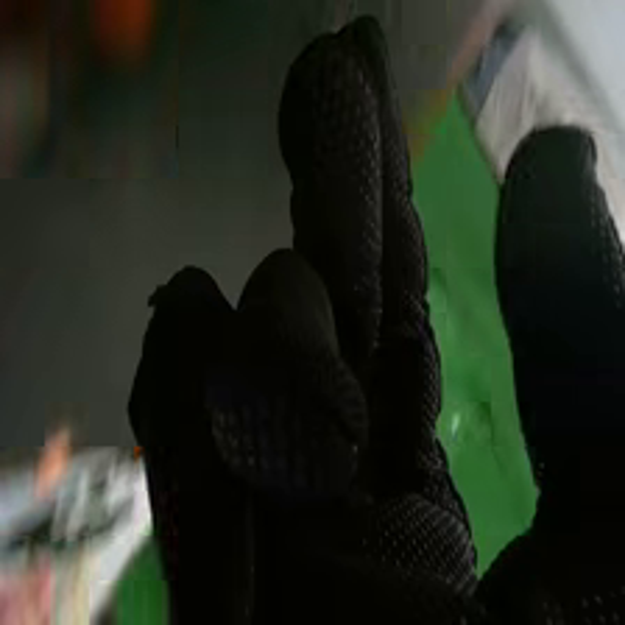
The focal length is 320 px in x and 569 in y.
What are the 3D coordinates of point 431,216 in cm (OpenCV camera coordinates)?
(50.8, -23.2, 138.3)

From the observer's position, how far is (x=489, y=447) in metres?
1.321

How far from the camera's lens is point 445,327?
1364mm

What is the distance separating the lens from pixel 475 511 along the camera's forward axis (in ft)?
4.378

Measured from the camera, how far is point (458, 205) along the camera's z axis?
1.361 meters

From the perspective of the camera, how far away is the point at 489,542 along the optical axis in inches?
52.02

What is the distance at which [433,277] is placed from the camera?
4.514ft

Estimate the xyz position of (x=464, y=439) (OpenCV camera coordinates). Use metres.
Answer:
(0.639, 0.312, 1.345)

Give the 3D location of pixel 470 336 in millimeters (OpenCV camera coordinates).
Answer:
(660, 63, 1340)

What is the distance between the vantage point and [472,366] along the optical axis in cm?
133.8

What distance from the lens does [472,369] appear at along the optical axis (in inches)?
52.67

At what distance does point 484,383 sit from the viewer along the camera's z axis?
1.326m
